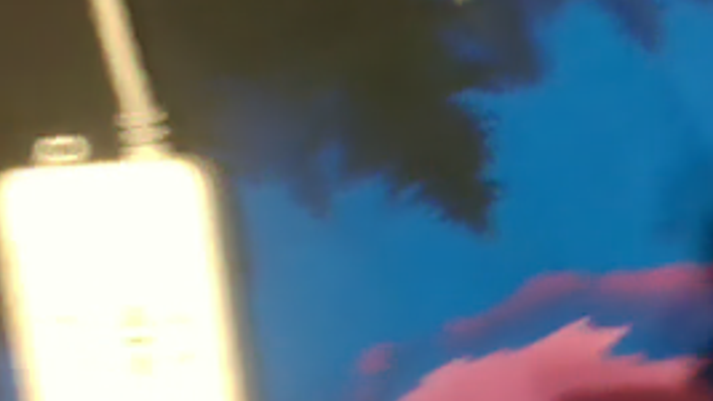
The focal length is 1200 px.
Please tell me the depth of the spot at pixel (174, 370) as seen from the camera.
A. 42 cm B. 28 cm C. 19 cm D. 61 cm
A.
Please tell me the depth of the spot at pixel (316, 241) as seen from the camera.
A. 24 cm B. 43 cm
B.
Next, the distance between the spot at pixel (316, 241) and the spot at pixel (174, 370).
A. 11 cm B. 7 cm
B.
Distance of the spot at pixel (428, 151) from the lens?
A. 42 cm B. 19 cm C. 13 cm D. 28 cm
A.
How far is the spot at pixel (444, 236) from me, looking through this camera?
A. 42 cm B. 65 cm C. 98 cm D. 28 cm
A.
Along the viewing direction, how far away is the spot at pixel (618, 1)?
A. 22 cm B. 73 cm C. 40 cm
C.
